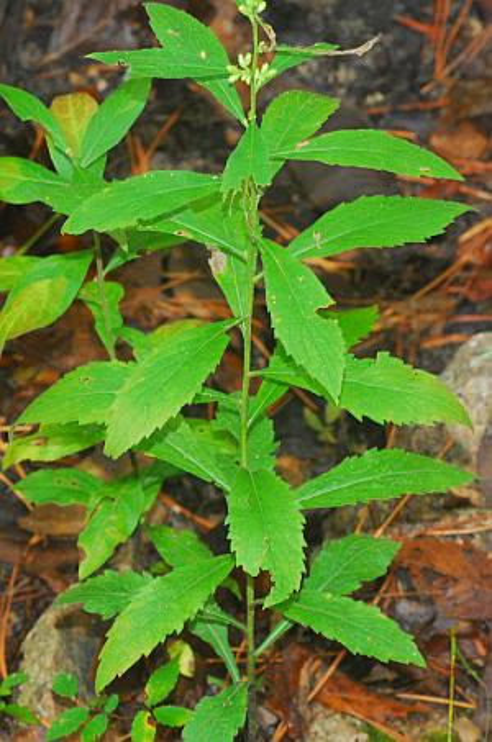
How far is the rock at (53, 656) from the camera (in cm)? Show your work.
Endpoints: (67, 605), (49, 723)
Actual span ≈ 6.5 cm
Apparent span = √((67 - 49)² + (723 - 605)²) = 119 px
Focal length ≈ 1720 px
Depth = focal length · actual span / apparent span = 1720 · 6.5 / 119 = 93.9 cm
